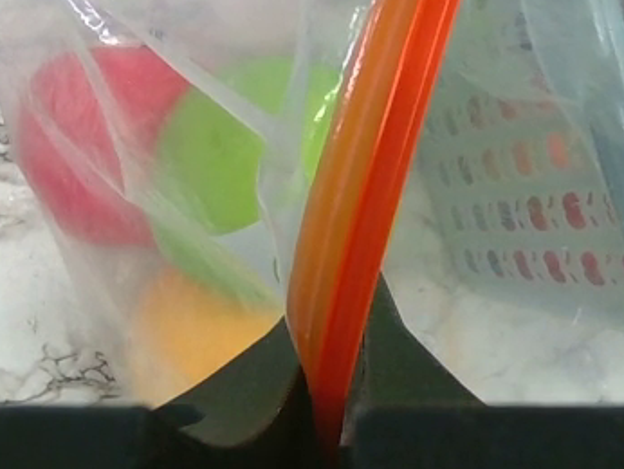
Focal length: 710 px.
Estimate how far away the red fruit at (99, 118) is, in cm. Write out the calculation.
Real size ≈ 8.4 cm
Opposite edges: (74, 236), (115, 47)
Apparent size = sqrt((115 - 74)^2 + (236 - 47)^2) = 193 px
Depth = focal length * real size / apparent size = 710 * 8.4 / 193 = 30.9 cm
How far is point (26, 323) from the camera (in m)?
0.28
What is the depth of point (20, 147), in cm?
28.5
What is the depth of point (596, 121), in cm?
22.0
